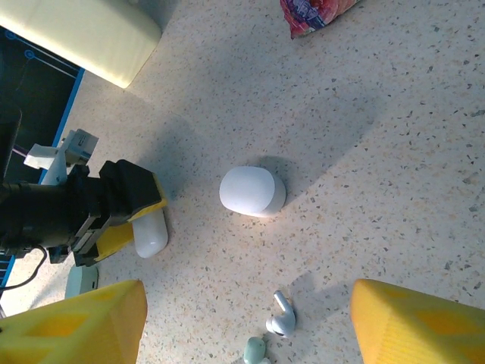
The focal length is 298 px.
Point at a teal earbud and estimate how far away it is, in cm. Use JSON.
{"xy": [254, 350], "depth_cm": 22.4}
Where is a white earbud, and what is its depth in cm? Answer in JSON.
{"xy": [280, 319], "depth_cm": 21.6}
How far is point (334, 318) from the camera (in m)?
0.204
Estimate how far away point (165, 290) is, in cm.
31.4
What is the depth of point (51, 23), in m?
0.384
